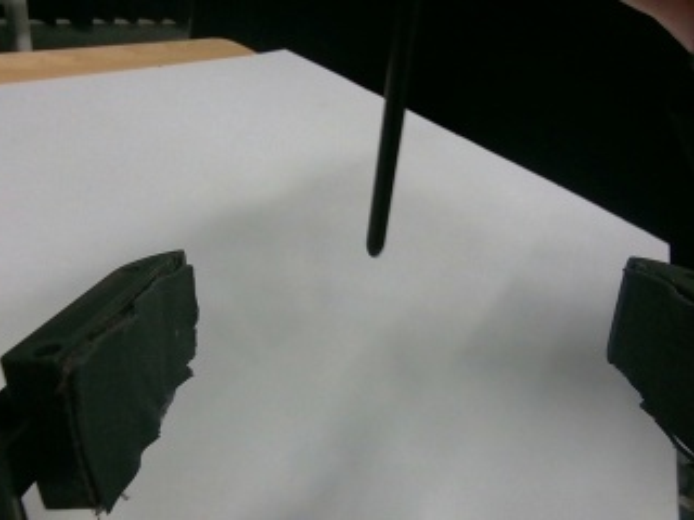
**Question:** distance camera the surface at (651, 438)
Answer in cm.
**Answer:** 26.0 centimetres.

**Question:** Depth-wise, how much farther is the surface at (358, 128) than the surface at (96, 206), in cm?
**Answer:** 20.4 centimetres.

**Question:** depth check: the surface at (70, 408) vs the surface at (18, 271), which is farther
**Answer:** The surface at (18, 271).

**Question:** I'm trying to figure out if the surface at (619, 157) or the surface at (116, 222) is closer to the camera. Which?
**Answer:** The surface at (116, 222).

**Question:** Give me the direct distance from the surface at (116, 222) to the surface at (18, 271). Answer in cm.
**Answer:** 5.9 centimetres.

